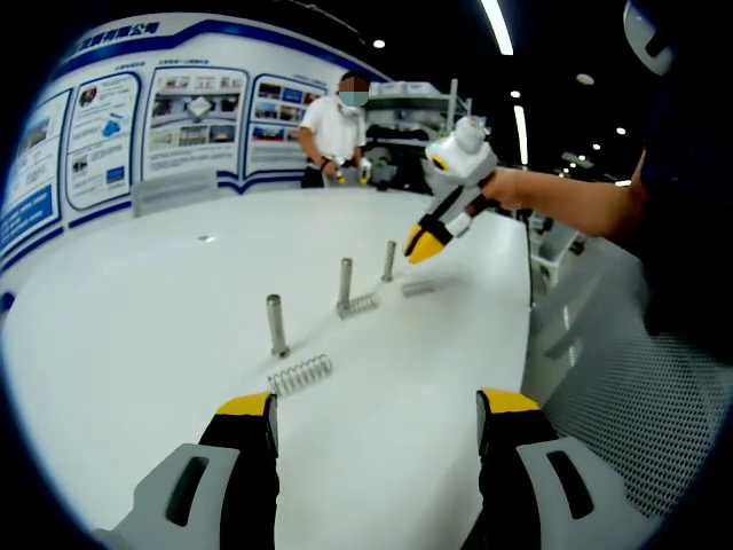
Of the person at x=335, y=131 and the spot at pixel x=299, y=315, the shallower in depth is the spot at pixel x=299, y=315.
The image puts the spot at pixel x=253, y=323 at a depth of 22.9 cm.
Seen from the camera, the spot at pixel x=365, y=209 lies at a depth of 85.1 cm.
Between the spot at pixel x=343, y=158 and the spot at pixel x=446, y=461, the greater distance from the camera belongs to the spot at pixel x=343, y=158.
